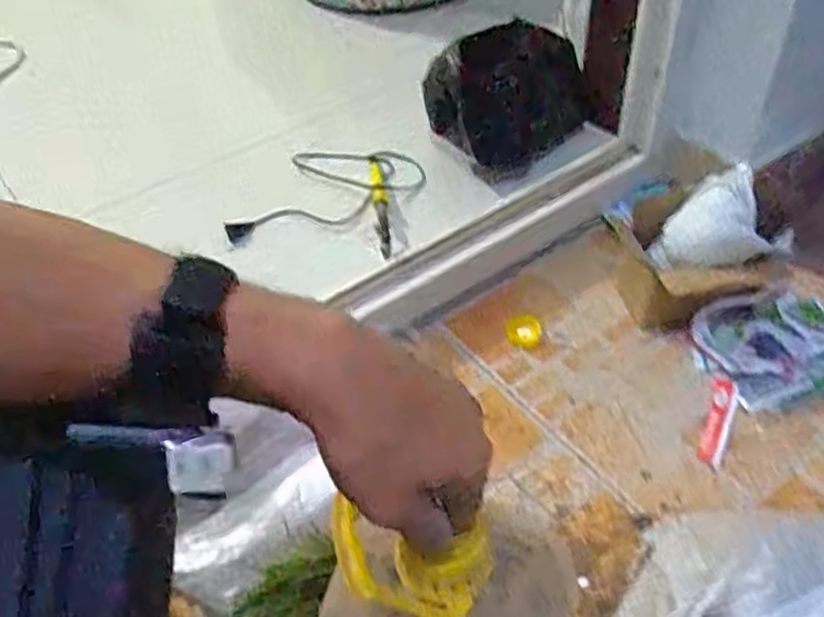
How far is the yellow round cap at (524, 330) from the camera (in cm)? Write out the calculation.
Edges: (506, 332), (542, 332)
True size ≈ 4.5 cm
Apparent size = 542 - 506 = 36 px
Focal length ≈ 770 px
Distance from the camera = focal length × true size / apparent size = 770 × 4.5 / 36 = 96.2 cm
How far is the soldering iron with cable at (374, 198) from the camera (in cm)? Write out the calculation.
Edges: (224, 227), (426, 177)
True size ≈ 29.8 cm
Apparent size = √((426 - 224)² + (227 - 177)²) = 208 px
Distance from the camera = focal length × true size / apparent size = 770 × 29.8 / 208 = 110.3 cm
